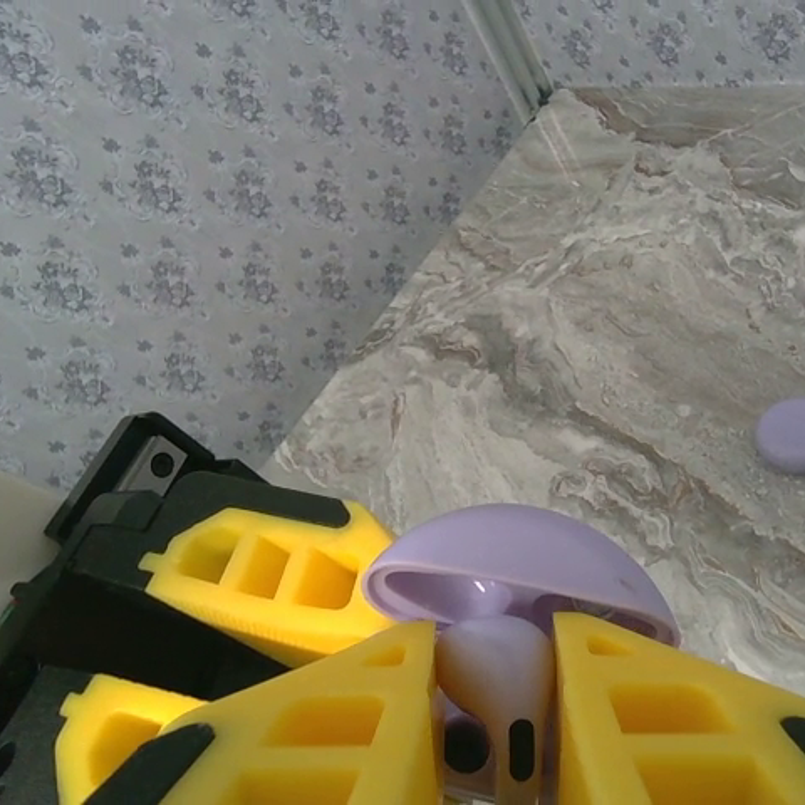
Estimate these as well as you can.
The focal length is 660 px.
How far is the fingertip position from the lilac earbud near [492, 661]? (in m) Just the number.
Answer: 0.014
